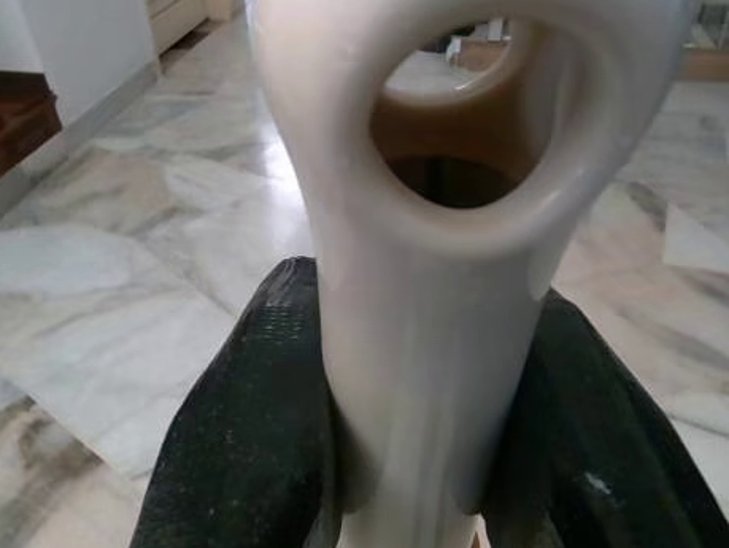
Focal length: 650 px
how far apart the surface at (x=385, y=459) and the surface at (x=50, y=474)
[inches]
42.2
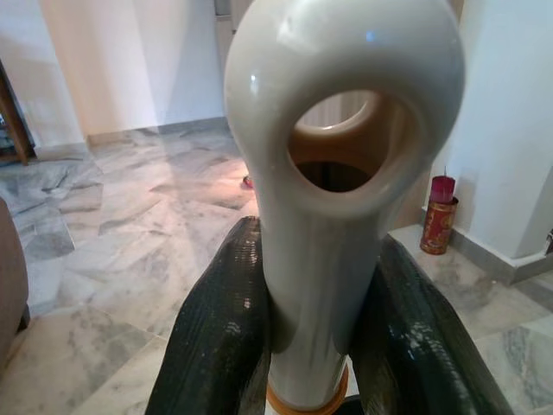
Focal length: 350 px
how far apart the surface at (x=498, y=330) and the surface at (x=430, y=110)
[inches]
47.9
